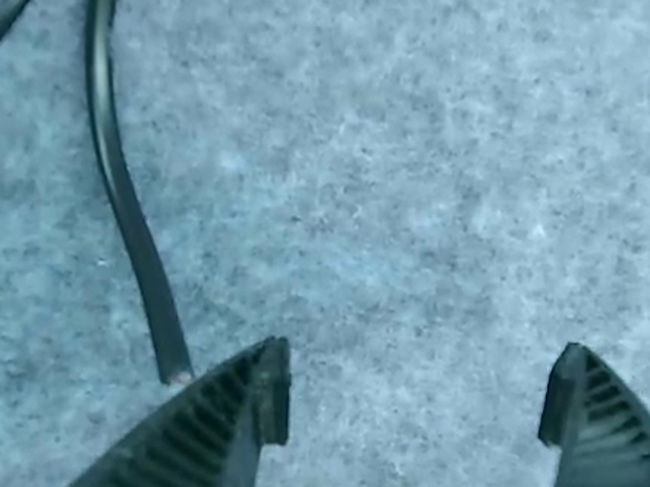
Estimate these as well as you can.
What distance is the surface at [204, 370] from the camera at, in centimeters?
13.2 cm
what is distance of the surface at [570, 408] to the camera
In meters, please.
0.104 m
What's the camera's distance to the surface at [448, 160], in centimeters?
13.5 cm
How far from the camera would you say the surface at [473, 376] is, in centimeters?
13.4 cm
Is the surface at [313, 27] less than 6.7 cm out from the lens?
no
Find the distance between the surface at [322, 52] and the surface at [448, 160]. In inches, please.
1.3 in
